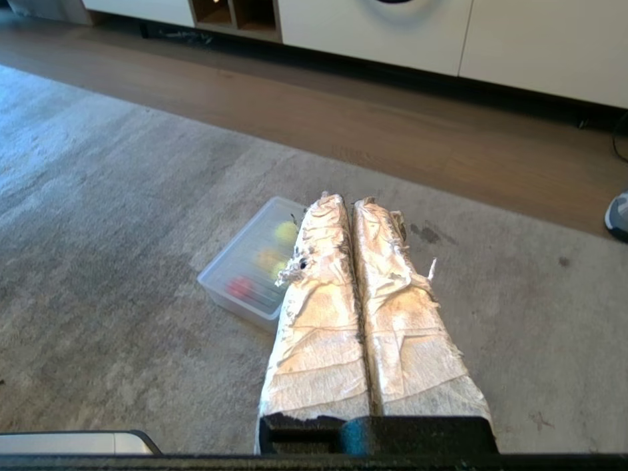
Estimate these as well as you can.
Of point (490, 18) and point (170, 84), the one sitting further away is point (170, 84).
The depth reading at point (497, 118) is 1.25 metres.
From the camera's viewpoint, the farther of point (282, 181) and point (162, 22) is point (162, 22).
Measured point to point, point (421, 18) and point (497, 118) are 0.36 metres apart.
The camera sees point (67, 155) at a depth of 1.23 metres.
